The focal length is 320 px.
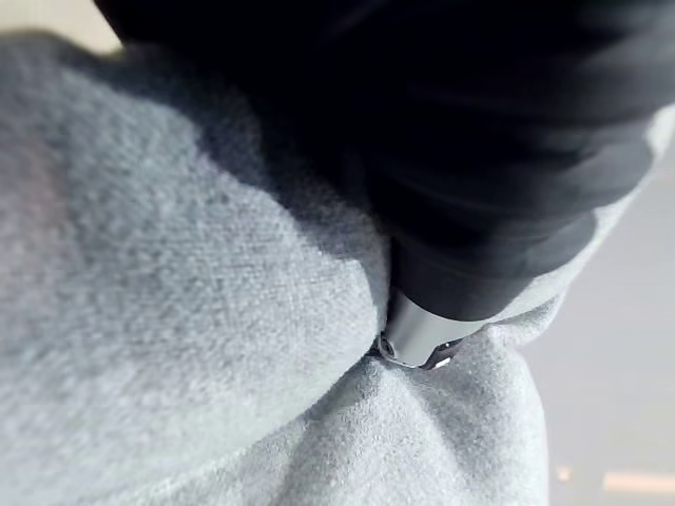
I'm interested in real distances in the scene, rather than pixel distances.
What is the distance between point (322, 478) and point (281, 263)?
0.178 ft

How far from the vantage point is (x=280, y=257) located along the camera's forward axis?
0.203 ft

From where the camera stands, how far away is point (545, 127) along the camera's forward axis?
48 millimetres

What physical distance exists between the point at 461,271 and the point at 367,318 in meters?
0.02

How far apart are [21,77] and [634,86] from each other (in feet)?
0.28

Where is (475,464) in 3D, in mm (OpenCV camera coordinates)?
(36, 56, 89)

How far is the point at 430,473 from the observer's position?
0.09 metres

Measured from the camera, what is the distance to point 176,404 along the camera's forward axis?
0.06 meters

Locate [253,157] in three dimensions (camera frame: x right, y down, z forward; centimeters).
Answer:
(-1.8, -2.0, 6.2)

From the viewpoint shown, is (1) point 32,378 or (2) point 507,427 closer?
(1) point 32,378

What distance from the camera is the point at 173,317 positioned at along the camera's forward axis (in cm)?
5.4

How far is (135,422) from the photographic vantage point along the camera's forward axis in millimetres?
54

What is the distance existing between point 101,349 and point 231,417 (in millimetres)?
27

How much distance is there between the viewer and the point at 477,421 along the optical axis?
9.3 cm

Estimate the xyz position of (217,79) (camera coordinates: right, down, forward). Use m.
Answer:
(-0.025, -0.035, 0.062)

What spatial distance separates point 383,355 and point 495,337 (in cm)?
4.1

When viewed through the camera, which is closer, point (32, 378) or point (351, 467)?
point (32, 378)

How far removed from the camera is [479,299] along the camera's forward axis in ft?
0.23

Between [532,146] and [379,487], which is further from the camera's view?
[379,487]

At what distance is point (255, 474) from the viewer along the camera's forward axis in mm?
77
